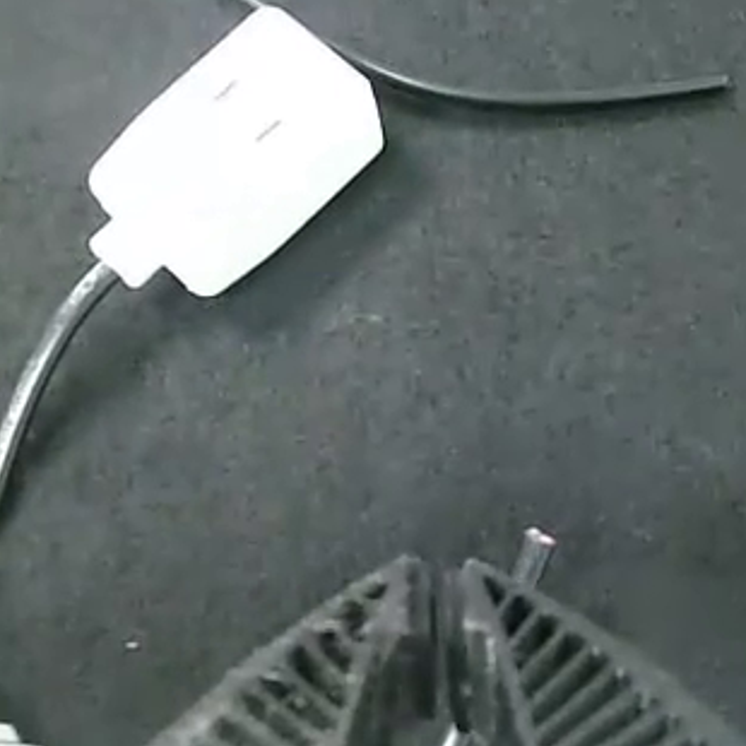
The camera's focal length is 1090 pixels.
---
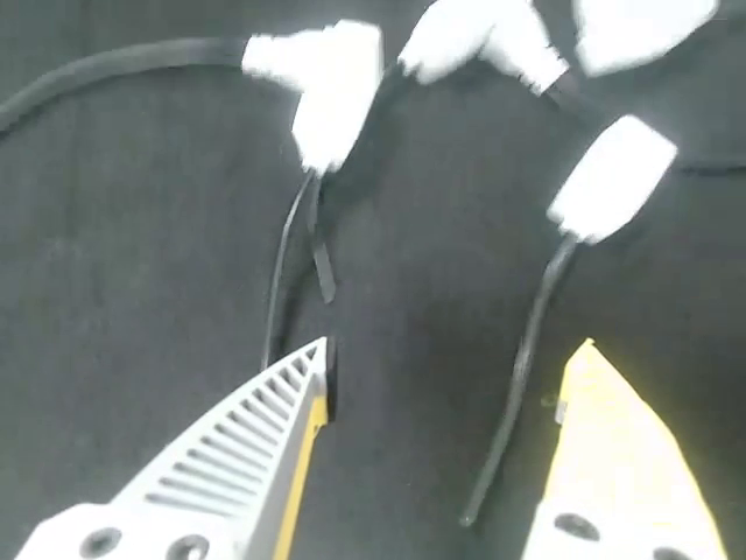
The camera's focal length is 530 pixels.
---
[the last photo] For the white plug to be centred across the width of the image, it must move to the left.
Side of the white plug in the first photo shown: left.
